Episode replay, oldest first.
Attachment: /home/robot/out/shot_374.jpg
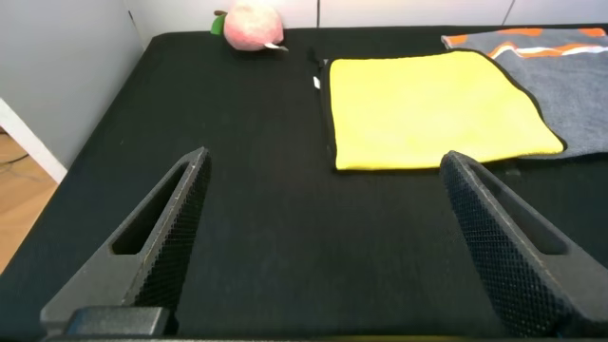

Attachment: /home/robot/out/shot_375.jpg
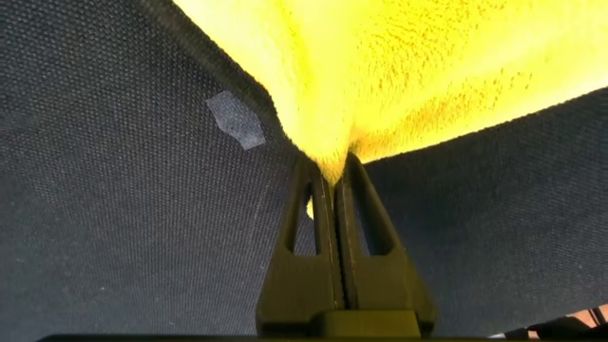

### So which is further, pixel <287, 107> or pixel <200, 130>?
Pixel <200, 130>, it's more distant.

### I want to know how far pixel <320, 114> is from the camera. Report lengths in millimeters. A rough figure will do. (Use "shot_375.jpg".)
Roughly 105 mm.

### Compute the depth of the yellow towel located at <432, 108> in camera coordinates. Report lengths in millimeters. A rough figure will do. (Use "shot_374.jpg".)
I'd say 461 mm.

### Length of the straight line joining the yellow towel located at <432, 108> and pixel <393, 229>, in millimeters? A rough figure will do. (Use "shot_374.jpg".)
About 222 mm.

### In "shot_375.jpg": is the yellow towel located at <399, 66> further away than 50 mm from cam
Yes

